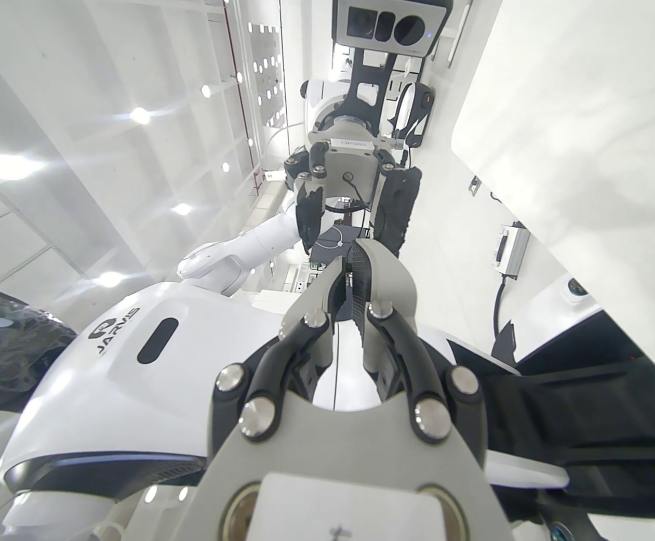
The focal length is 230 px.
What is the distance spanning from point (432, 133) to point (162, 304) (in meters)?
2.799

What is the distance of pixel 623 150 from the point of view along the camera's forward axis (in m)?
0.196

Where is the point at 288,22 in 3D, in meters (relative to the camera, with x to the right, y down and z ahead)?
(-0.894, -5.727, 5.008)

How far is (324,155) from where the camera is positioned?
0.190 m

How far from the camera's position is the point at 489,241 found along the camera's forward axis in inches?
52.35

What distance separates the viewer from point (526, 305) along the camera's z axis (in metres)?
0.669

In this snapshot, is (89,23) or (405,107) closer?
(405,107)

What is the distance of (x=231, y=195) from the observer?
6495 millimetres

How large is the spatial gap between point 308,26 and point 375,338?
7.504 m

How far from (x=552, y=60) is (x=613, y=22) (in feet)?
0.254

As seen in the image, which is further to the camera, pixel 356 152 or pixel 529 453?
pixel 529 453

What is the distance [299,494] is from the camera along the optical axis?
5.1 cm

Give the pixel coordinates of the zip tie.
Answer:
[336, 377]

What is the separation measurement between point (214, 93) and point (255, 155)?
191.5 centimetres

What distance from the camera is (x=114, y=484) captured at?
341 millimetres

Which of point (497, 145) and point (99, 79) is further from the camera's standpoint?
point (99, 79)

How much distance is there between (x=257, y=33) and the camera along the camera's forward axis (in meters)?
5.404

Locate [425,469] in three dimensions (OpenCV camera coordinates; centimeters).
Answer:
(2.2, 4.4, 5.3)
